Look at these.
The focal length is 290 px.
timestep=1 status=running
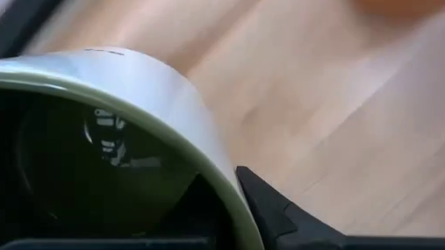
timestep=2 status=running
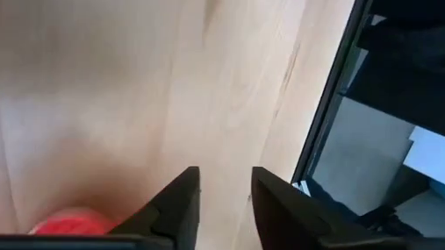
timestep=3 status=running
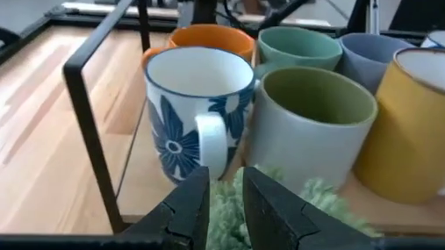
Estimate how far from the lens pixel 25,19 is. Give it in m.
2.975 m or so.
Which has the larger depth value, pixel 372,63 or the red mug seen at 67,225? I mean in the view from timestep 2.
Pixel 372,63 is further away.
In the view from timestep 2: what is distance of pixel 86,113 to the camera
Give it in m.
Roughly 0.130 m from the viewpoint.
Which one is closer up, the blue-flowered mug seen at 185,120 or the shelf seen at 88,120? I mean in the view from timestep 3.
The shelf is the nearer one.
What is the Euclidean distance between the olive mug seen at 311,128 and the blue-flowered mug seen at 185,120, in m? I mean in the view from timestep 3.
Around 0.092 m.
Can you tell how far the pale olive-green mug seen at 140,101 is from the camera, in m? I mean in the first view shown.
It's about 0.060 m away.
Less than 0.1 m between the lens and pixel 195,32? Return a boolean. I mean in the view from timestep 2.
False
